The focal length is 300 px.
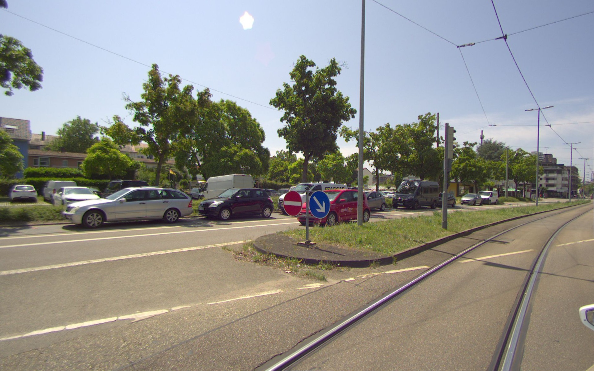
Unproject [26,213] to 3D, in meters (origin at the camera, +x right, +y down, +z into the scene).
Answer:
(-10.25, 0.92, 11.45)

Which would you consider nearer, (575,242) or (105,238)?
(105,238)

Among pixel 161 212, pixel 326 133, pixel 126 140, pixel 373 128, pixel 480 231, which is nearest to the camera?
pixel 480 231

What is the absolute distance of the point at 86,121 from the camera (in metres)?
77.8

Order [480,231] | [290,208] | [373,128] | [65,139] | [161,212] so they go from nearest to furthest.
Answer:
[290,208] → [480,231] → [161,212] → [373,128] → [65,139]

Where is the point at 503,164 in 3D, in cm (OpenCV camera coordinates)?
(4540, -494, 6766)

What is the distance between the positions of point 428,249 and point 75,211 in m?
11.1

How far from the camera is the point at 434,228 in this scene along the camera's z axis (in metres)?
10.6

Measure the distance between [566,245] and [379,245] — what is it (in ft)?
20.2

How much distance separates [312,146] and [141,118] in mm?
10368

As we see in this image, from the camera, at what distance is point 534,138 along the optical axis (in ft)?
105

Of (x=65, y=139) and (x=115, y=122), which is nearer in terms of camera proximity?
(x=115, y=122)

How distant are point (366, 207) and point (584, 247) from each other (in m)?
7.24

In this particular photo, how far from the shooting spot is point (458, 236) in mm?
9954

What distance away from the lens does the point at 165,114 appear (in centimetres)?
1392

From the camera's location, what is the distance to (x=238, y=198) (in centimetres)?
1457

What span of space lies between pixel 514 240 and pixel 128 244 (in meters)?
11.3

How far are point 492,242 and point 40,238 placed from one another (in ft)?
42.7

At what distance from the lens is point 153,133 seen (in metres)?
15.3

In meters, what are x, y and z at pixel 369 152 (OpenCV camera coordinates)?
(6.36, -3.04, 27.66)

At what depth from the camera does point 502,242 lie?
925 cm

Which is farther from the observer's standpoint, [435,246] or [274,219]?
[274,219]

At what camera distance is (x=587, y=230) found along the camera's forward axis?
1267 centimetres
